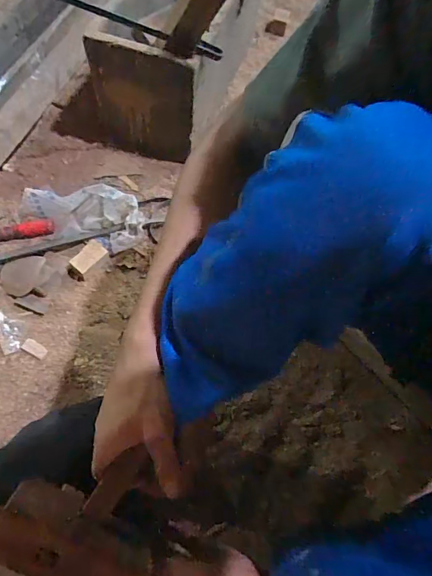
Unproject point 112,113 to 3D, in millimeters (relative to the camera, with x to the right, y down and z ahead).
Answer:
(-195, -330, 745)

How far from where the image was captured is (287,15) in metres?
1.042

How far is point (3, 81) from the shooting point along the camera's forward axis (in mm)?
763

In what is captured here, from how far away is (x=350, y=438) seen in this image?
0.585 metres

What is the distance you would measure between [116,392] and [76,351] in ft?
1.030

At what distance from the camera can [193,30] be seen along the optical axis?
0.590 meters

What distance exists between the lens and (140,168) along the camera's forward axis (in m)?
0.778

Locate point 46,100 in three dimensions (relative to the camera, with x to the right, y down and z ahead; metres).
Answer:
(-0.360, -0.398, 0.840)

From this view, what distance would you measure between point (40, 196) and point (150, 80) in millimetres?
269

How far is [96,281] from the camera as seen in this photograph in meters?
0.662

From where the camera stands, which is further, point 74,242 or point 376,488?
point 74,242

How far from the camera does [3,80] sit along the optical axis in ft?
2.502

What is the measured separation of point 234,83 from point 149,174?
36.0 cm

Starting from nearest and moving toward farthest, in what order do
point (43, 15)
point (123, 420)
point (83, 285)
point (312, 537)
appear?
point (123, 420) < point (312, 537) < point (83, 285) < point (43, 15)

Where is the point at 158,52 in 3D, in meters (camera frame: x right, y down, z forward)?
(-0.089, -0.366, 0.613)

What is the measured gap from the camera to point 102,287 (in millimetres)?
657

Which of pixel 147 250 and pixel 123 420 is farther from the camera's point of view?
pixel 147 250

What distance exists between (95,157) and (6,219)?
8.09 inches

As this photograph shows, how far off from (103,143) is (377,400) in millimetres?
694

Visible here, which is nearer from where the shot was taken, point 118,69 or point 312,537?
point 312,537

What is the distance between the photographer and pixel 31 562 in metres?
0.301

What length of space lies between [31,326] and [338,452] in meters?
0.502

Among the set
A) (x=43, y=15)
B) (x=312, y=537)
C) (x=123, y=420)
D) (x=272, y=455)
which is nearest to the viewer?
(x=123, y=420)
